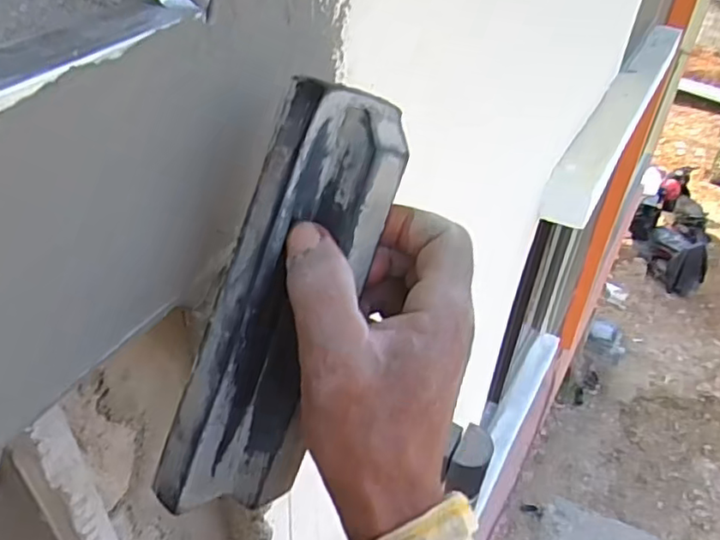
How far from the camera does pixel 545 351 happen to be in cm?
255.8

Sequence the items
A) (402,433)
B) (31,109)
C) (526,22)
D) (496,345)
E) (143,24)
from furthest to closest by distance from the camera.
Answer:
(526,22) → (496,345) → (402,433) → (143,24) → (31,109)

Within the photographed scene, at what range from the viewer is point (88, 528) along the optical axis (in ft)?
1.17

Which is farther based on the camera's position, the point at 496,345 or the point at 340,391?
the point at 496,345

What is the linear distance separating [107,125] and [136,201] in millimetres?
36

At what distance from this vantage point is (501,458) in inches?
89.94

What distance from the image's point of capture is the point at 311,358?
9.46 inches

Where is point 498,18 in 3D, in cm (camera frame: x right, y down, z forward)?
(38.8, -70.5, 174.6)

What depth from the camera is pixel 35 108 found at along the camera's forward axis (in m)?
0.19

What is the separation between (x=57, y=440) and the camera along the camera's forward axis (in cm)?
30.9

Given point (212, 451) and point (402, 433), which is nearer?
point (402, 433)

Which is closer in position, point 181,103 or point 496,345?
point 181,103

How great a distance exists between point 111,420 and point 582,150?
1.11 meters

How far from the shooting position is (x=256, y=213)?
254mm

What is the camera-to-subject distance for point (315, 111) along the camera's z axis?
0.792 feet

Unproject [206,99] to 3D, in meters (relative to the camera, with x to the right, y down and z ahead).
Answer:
(-0.063, -0.070, 0.254)

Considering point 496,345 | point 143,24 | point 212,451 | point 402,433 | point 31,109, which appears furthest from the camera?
point 496,345

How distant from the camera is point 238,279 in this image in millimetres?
258

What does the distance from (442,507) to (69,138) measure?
19.5 centimetres

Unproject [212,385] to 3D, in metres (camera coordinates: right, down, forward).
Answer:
(-0.063, 0.049, 0.266)

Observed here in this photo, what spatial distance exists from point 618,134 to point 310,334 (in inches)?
48.59

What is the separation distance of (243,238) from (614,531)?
0.62m

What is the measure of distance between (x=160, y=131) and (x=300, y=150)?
53 mm
